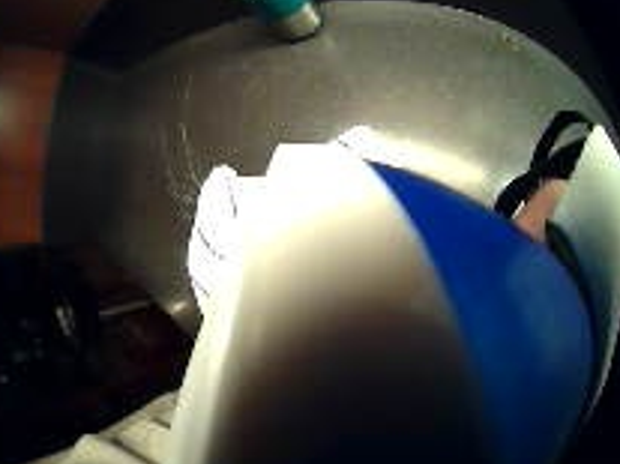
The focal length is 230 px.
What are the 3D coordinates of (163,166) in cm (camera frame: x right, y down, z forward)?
(-30.9, -14.7, 42.1)

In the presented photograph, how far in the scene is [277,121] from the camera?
12.37 inches

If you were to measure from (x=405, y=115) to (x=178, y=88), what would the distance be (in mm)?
445

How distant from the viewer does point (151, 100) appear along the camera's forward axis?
0.432 meters

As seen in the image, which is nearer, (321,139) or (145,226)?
(321,139)

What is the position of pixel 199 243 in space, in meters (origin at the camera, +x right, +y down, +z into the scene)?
(-0.152, 0.018, 0.298)

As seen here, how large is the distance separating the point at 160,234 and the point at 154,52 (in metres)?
0.492

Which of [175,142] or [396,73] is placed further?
[175,142]

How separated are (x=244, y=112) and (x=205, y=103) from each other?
10.4 cm

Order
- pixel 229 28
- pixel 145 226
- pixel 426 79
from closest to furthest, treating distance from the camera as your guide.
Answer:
pixel 426 79 → pixel 229 28 → pixel 145 226

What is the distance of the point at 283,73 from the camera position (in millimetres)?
303

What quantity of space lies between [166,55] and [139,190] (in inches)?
14.13

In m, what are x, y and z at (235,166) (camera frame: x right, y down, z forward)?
(-0.115, -0.106, 0.348)

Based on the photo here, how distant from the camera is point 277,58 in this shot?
0.304m

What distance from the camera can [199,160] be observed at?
0.377 meters

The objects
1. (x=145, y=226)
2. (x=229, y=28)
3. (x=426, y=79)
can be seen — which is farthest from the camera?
(x=145, y=226)

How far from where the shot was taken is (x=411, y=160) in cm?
25.8

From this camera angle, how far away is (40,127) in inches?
13.21

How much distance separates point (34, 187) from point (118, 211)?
331mm

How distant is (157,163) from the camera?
0.430 metres

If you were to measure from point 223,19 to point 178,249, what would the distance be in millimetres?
473

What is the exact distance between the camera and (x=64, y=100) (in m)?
0.373

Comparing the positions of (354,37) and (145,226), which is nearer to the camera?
(354,37)
